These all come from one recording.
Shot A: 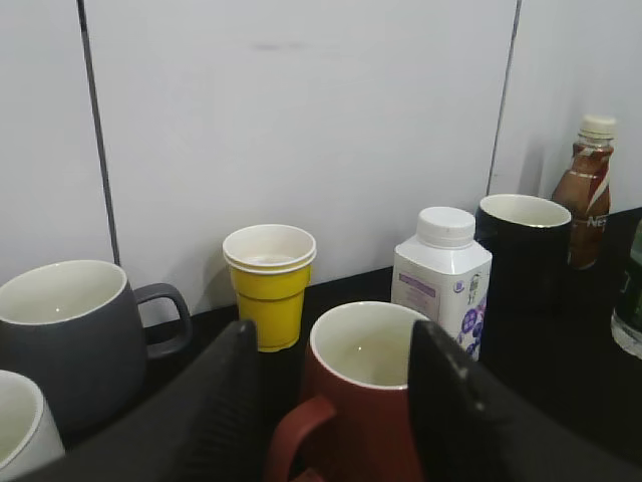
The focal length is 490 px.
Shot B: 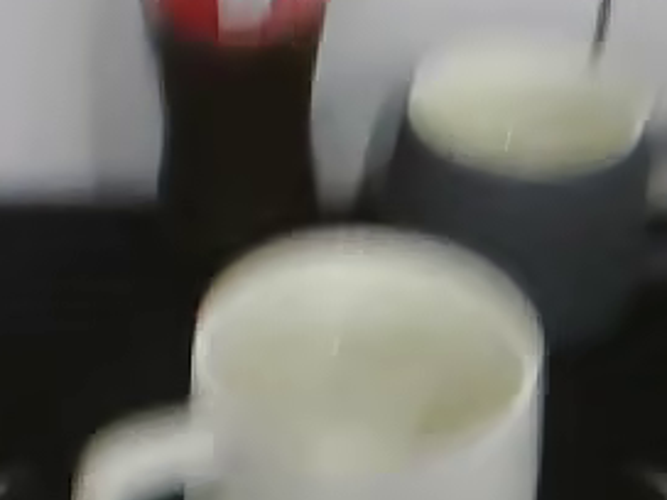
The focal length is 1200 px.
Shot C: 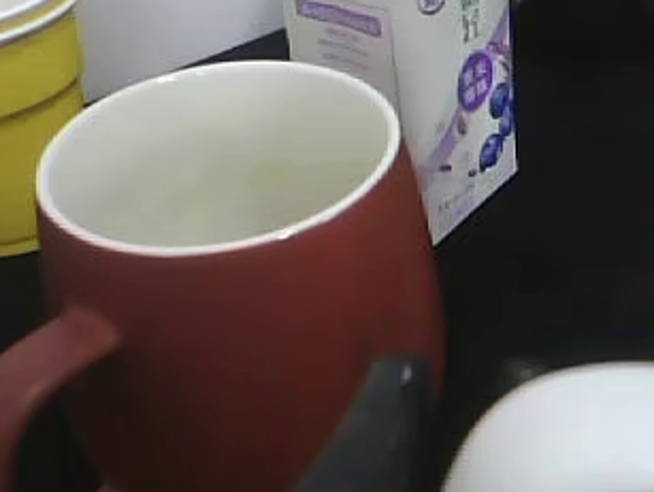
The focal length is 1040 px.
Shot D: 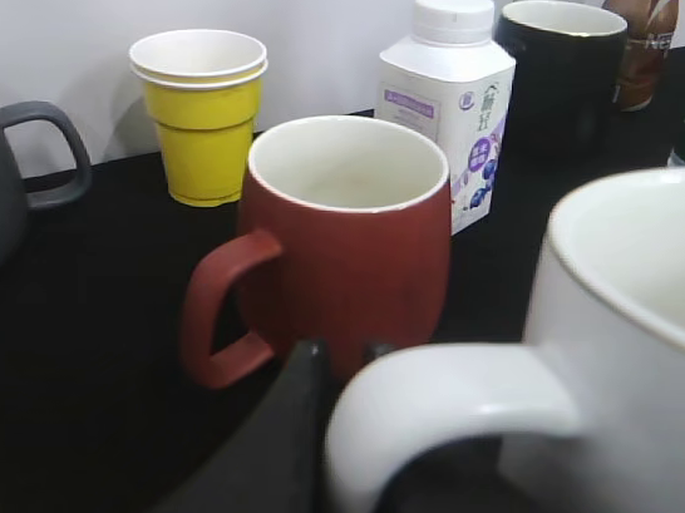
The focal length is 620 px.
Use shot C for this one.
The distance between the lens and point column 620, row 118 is 36.9 centimetres.
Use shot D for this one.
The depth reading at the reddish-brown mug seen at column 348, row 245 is 20.8 centimetres.
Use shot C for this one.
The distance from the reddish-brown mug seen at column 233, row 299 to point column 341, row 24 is 12.4 centimetres.
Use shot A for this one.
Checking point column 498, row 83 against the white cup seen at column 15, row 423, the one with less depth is the white cup seen at column 15, row 423.
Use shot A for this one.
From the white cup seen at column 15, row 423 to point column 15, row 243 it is 17.9 centimetres.
